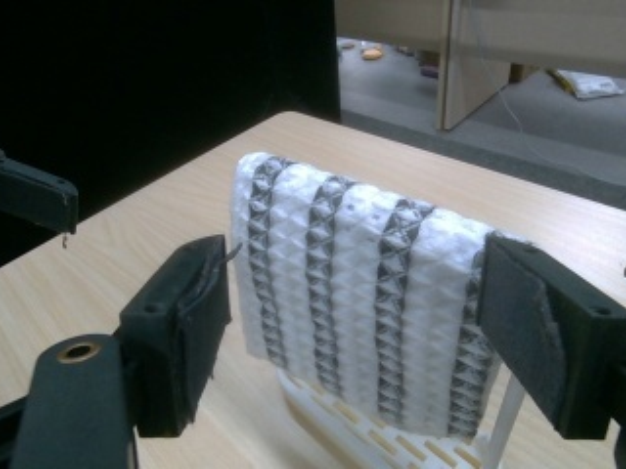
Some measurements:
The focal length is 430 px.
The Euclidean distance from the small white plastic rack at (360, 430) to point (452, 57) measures 159.5 cm.
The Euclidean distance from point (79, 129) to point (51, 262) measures 76.9 cm.
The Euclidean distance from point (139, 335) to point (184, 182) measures 53.3 cm.
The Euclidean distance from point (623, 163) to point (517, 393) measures 167.9 cm.
